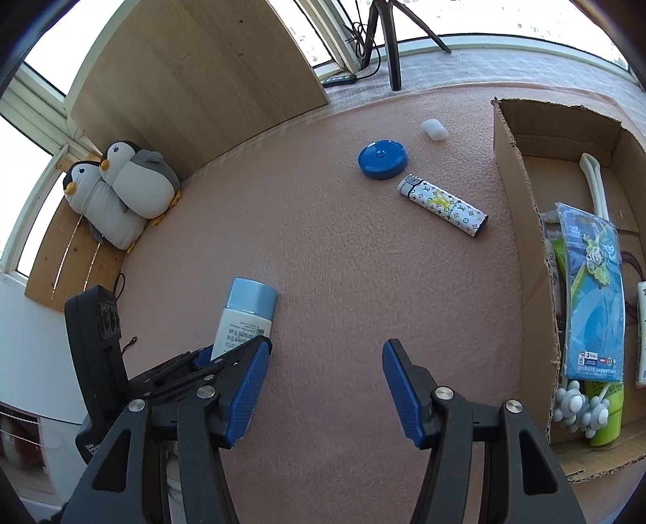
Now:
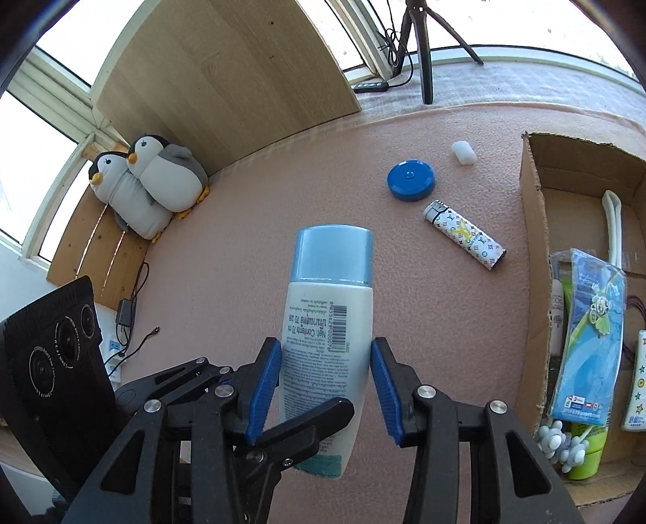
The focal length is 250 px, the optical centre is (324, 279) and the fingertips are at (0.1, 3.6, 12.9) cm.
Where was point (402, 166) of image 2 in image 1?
[372, 146]
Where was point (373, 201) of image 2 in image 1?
[345, 183]
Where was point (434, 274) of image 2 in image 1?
[415, 247]
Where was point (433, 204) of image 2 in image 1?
[406, 178]
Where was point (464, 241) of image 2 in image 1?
[443, 210]
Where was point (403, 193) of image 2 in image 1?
[375, 171]
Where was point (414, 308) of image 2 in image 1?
[396, 284]
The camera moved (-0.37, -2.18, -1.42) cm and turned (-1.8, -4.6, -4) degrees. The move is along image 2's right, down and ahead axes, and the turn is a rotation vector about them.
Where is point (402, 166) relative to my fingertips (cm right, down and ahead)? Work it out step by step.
In image 1: (372, 146)
Lens distortion: too large to triangulate
Estimated depth ≈ 23.4 cm
Right of the camera ≈ 8.3 cm
Down from the camera ≈ -12.0 cm
Offset = (right, down, depth) - fingertips = (8.3, -12.0, 23.4) - (0.1, 3.6, 12.9) = (8.2, -15.6, 10.5) cm
Between the fingers? no
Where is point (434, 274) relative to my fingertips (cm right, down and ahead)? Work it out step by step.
In image 1: (415, 247)
Lens distortion: small
Corrected for the turn = (415, 247) rotated by (1.8, 4.6, 4) degrees = (441, 245)
Parallax in y = 245 - 274 = -29 px
Pixels from centre = 245 - 279 = -34 px
Depth = (focal length * move down - pixels from centre * move ahead) / parallax = (250 * (-2.18) - (-34) * (-1.42)) / (-29) = (-545 - 48.28) / (-29) = -593.28 / (-29) = 20.5 cm
Right of the camera ≈ 9.7 cm
Down from the camera ≈ -0.5 cm
Offset = (right, down, depth) - fingertips = (9.7, -0.5, 20.5) - (0.1, 3.6, 12.9) = (9.6, -4.1, 7.6) cm
Between the fingers? no
